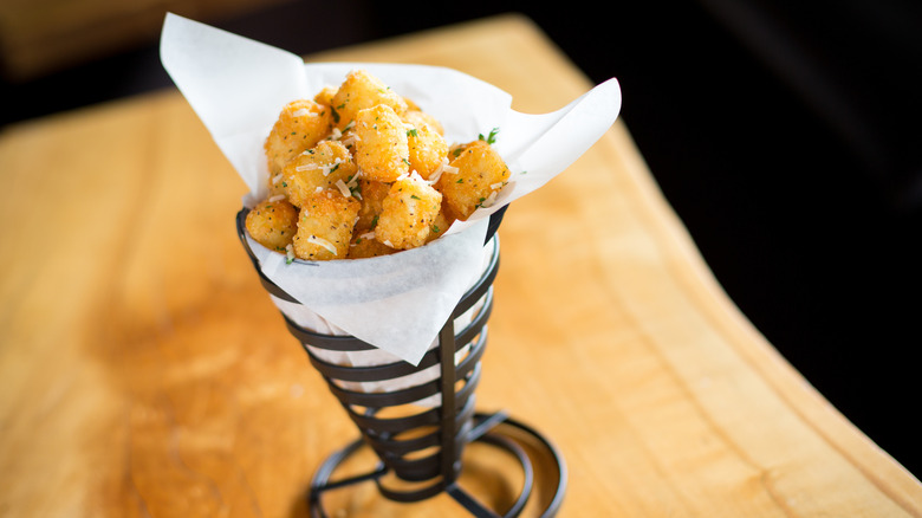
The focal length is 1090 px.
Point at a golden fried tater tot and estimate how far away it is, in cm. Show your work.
Position in the image: (294, 135)
Endpoints: (268, 186), (317, 104)
Size in the image = √((317 − 268)² + (186 − 104)²) = 96 px
True size ≈ 4.1 cm
Depth = focal length × true size / size in the image = 1090 × 4.1 / 96 = 46.6 cm
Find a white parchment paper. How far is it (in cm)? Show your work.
Position in the image: (448, 95)
Endpoints: (161, 59), (487, 215)
Size in the image = √((487 − 161)² + (215 − 59)²) = 361 px
True size ≈ 15.7 cm
Depth = focal length × true size / size in the image = 1090 × 15.7 / 361 = 47.4 cm
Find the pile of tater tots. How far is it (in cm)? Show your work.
Position in the image: (367, 174)
Endpoints: (270, 186), (504, 162)
Size in the image = √((504 − 270)² + (186 − 162)²) = 235 px
True size ≈ 9.7 cm
Depth = focal length × true size / size in the image = 1090 × 9.7 / 235 = 45.0 cm
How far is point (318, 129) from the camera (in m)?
0.467
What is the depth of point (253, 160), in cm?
51.6
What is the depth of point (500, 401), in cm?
58.5
